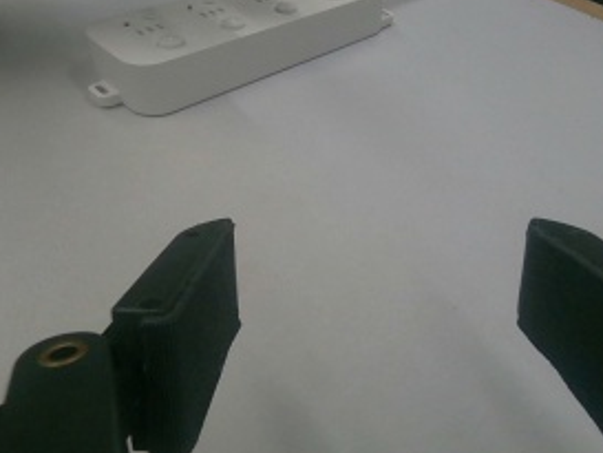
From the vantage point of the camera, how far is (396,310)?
18.3cm

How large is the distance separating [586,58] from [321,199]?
0.261 meters

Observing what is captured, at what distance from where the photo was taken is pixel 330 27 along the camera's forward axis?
319mm

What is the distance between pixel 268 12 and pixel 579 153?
20.5 cm

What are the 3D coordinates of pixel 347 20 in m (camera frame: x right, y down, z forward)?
(0.032, -0.141, 0.327)

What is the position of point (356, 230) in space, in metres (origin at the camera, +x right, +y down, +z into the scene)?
(0.025, 0.002, 0.211)

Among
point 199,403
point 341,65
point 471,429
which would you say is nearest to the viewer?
point 199,403

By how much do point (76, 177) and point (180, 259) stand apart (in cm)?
17.1

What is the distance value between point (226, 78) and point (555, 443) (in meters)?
0.240

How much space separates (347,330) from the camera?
176 mm

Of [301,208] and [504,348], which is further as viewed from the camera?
[301,208]

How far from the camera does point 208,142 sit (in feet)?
0.831

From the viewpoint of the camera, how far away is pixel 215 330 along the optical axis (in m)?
0.087

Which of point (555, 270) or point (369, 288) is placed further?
point (369, 288)

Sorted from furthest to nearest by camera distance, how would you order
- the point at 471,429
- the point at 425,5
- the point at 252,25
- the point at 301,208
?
1. the point at 425,5
2. the point at 252,25
3. the point at 301,208
4. the point at 471,429

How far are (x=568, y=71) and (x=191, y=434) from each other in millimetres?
356

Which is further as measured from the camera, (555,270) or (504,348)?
(504,348)

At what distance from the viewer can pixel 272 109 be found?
278 mm

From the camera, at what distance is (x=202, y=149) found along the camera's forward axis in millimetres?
249

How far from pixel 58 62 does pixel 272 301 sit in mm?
227

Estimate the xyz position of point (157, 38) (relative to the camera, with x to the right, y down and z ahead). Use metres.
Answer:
(-0.080, -0.105, 0.270)

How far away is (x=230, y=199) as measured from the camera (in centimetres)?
22.3

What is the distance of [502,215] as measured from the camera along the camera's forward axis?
8.72 inches
